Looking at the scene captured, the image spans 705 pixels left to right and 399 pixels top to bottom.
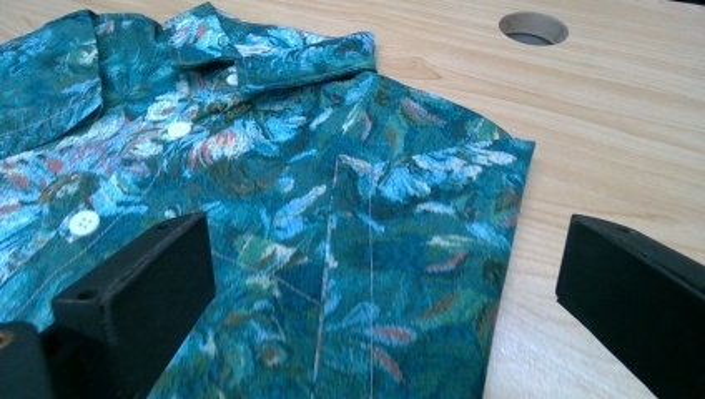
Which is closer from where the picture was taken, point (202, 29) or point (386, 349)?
point (386, 349)

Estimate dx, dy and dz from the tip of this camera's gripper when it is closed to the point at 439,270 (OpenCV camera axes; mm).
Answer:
(27, 22, 33)

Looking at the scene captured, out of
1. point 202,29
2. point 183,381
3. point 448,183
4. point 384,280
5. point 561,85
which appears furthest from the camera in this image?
point 202,29

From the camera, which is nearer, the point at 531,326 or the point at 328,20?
the point at 531,326

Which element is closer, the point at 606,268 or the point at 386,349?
the point at 606,268

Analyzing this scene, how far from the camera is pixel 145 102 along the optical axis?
229 millimetres

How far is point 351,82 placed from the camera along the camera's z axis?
0.213 meters

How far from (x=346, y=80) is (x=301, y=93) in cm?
3.0

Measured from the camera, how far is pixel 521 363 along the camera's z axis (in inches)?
5.23

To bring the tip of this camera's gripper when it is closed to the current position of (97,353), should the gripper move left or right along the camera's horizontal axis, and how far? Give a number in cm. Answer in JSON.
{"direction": "left", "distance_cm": 4.9}

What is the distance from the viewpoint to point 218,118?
8.47 inches

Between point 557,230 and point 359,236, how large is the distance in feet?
0.301

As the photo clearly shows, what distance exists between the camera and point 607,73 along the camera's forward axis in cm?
23.5

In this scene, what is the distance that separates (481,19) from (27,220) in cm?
32.2

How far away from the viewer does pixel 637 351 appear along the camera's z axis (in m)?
0.070

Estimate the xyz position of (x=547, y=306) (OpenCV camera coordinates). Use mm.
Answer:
(79, 43, 145)

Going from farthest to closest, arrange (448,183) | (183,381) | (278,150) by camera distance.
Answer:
(278,150), (448,183), (183,381)

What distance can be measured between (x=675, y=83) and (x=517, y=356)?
0.706ft

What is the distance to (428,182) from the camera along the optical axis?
0.175 metres

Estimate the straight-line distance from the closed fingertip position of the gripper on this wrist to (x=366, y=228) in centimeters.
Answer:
5.4

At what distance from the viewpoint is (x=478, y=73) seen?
240 millimetres

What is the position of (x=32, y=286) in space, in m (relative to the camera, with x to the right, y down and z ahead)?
(-0.136, 0.037, 0.153)

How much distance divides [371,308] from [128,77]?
0.228 metres

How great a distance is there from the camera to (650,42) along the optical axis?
0.841ft

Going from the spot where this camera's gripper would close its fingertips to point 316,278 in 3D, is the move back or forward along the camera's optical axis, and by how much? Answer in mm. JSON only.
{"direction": "forward", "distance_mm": 38}

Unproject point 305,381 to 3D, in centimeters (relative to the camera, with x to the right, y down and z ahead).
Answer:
(-1.6, 6.3, 12.4)

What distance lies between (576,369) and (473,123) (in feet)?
0.386
